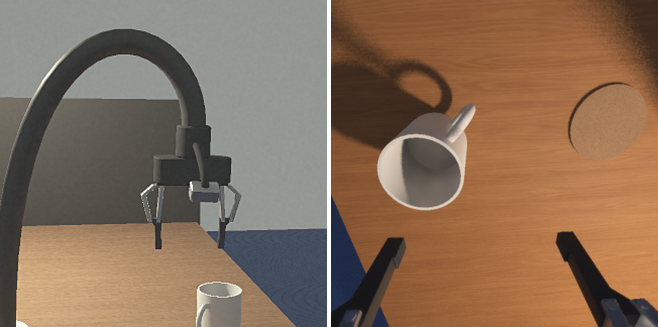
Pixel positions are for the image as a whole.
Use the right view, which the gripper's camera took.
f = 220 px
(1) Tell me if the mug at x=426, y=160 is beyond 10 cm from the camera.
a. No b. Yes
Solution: b.
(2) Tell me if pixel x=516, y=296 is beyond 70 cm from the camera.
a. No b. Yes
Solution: a.
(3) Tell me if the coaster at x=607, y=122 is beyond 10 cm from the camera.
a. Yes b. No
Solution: a.
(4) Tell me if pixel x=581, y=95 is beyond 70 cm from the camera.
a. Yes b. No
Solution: b.
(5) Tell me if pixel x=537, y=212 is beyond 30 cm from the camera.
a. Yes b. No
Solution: a.
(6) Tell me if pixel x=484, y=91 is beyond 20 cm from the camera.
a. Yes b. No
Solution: a.
